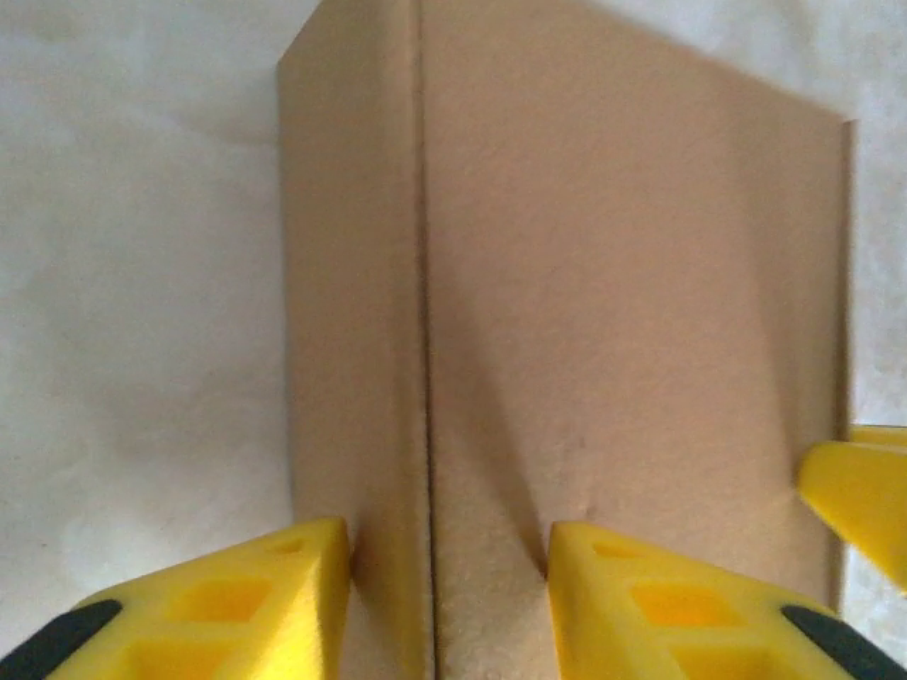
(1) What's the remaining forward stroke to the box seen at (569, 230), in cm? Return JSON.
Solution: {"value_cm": 2.9}
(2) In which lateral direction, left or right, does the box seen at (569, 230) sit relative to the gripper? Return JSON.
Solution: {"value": "right"}
